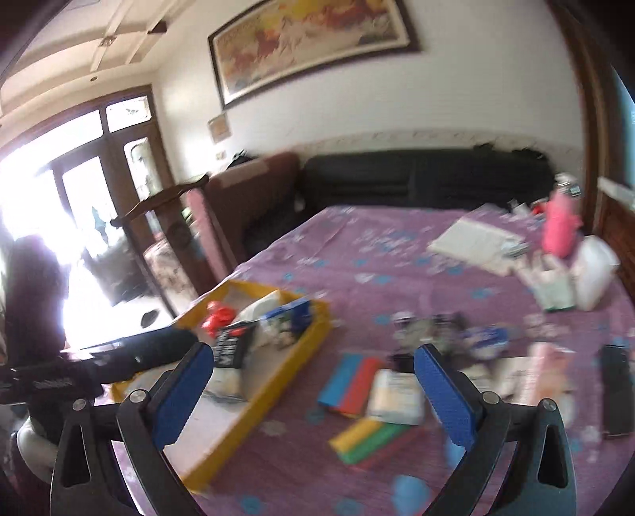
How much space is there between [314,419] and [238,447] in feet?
0.317

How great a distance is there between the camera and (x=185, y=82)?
1.910 metres

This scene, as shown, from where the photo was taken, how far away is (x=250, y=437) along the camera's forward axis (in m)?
0.230

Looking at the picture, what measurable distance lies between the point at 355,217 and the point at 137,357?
27.10 inches

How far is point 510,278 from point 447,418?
1.386 feet

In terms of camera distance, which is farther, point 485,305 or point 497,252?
point 497,252

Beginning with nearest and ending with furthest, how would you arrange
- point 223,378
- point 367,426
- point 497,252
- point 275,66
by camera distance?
1. point 367,426
2. point 223,378
3. point 497,252
4. point 275,66

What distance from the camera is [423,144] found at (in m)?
1.388

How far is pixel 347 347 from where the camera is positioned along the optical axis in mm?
324

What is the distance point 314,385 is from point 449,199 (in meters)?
1.387

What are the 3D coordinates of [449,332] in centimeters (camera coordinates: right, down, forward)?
(15.4, 6.6, 24.0)

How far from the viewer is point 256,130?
1.953 metres

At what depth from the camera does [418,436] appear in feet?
0.636

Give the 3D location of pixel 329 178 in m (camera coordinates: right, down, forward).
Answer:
(0.112, -0.677, 1.637)

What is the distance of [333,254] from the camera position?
21.86 inches

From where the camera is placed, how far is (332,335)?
1.145 ft

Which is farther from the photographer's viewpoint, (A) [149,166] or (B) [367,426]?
(A) [149,166]

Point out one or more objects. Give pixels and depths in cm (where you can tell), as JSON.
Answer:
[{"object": "blue-red sponge pack", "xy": [351, 383], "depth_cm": 25.1}, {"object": "black snack packet", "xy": [232, 345], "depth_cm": 30.5}, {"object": "pink bottle", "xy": [559, 228]}, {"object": "black remote", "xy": [615, 393]}, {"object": "yellow-rimmed tray", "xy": [317, 329], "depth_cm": 32.1}, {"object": "yellow-green pack", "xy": [369, 436], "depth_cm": 19.5}]
